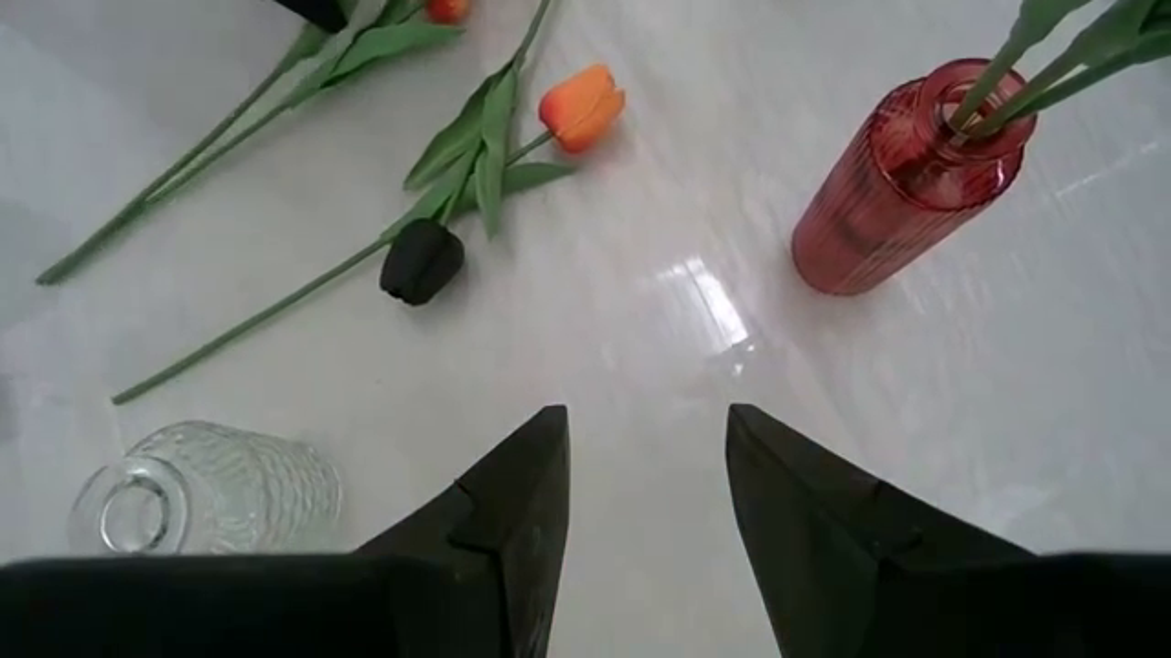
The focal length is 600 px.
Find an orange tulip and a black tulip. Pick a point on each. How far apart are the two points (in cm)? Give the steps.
Orange tulip: at (582, 103), depth ≈ 30.5 cm
Black tulip: at (425, 258), depth ≈ 29.2 cm
Offset across the image ≈ 11.2 cm
Depth offset = 30.5 − 29.2 = 1.3 cm
Distance = √(offset across the image² + depth offset²) = √(11.2² + 1.3²) = 11.3 cm
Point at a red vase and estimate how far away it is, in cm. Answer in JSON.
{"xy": [917, 176], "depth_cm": 20.1}
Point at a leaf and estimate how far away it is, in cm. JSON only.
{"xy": [385, 42], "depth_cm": 34.1}
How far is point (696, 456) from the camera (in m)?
0.290
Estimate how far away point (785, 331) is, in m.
0.299
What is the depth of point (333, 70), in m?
0.343
